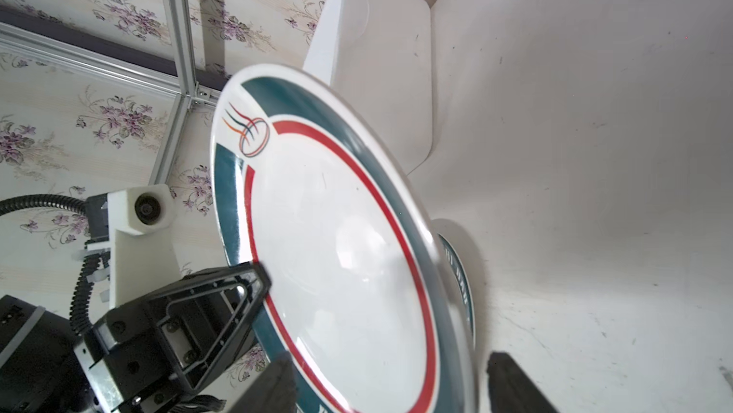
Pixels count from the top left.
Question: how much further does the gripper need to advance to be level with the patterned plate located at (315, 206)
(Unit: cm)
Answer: 6.6

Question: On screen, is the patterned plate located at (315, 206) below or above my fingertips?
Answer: above

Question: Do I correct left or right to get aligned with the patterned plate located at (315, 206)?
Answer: left

